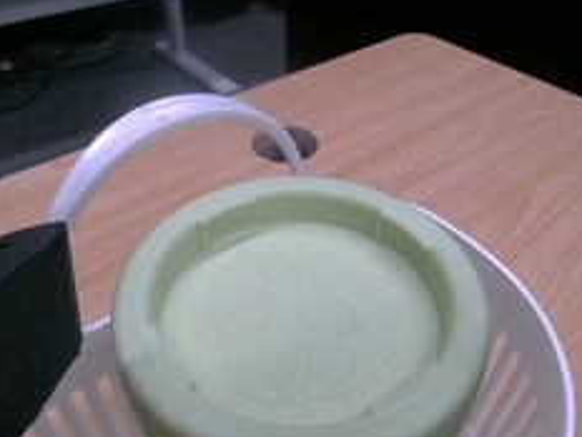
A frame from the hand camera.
proximity winner the pale green round lid near [302, 325] vs pixel [580, 430]	the pale green round lid near [302, 325]
camera-to-pixel [500, 423] distance	176 mm
pixel [502, 365] depth estimate	178 mm
